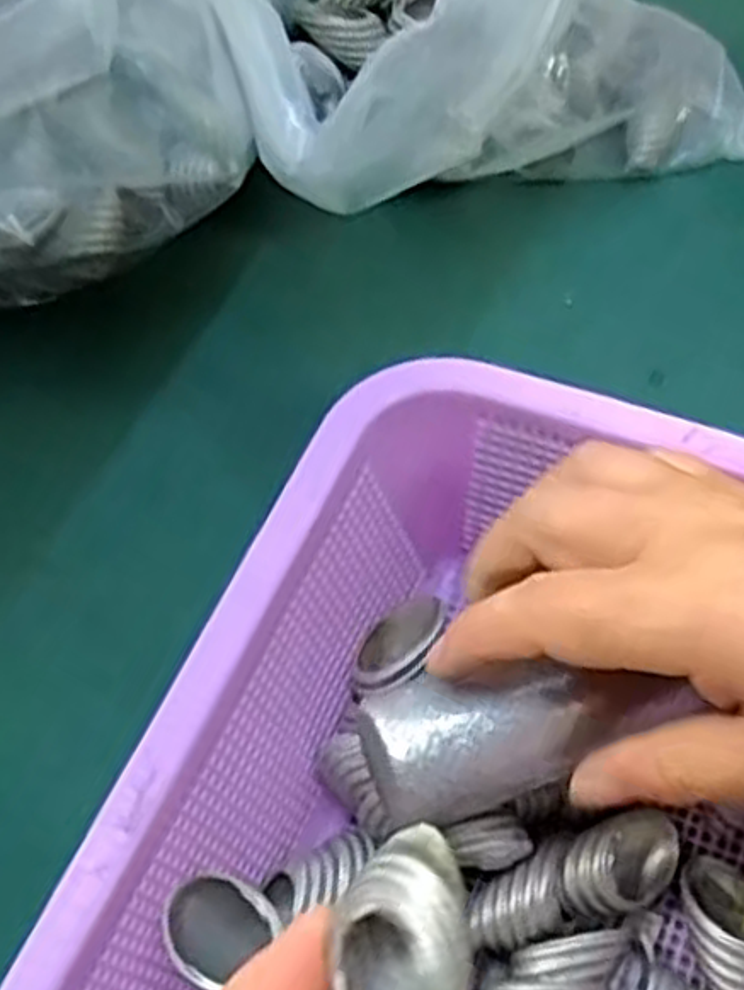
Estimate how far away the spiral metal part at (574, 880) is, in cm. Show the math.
Opposite edges: (468, 916), (679, 845)
True span: about 6.5 cm
Span in the image = sqrt((679 - 468)^2 + (916 - 845)^2) = 223 px
Focal length: about 1080 px
Distance = focal length * true span / span in the image = 1080 * 6.5 / 223 = 31.5 cm
